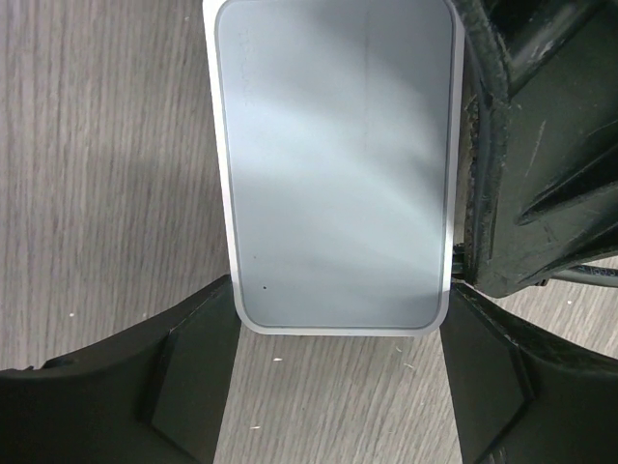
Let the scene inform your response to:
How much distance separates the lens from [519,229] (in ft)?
0.347

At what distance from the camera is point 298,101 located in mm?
117

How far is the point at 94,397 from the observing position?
6.5 centimetres

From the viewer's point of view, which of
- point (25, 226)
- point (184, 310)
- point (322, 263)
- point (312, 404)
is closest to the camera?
point (184, 310)

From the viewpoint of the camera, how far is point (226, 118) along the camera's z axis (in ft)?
0.398

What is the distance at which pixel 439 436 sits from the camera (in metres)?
0.186

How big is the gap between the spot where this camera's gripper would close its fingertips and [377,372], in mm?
52

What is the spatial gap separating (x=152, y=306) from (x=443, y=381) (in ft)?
0.407

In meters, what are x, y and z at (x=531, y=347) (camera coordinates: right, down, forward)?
(0.044, 0.023, 0.078)

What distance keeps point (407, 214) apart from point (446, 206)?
0.038 ft

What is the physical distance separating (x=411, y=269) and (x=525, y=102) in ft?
0.206

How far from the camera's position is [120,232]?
15.3 centimetres

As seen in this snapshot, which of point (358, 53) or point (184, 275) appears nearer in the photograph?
point (358, 53)

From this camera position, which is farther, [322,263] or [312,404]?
[312,404]

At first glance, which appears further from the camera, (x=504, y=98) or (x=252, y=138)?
(x=252, y=138)

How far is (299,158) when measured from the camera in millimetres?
121

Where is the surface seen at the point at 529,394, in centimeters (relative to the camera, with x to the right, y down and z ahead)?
(3.9, 2.9, 7.0)

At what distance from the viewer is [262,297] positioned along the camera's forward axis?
0.135 metres

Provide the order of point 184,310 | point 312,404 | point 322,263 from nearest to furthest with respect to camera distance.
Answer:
point 184,310 → point 322,263 → point 312,404

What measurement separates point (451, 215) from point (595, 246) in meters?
0.039

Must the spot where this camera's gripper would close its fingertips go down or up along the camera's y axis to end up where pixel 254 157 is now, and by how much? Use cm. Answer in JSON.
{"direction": "up", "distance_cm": 4.0}

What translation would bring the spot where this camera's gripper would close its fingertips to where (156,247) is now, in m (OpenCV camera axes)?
(-0.064, -0.013, 0.006)

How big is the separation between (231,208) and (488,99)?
8.0cm

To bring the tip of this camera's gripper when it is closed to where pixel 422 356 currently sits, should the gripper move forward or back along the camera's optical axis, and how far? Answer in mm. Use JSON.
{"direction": "forward", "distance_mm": 24}

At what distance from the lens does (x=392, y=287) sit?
128 millimetres

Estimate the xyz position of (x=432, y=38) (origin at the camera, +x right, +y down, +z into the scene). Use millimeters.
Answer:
(33, -51, 108)

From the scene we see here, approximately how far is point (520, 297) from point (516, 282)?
5.0 centimetres
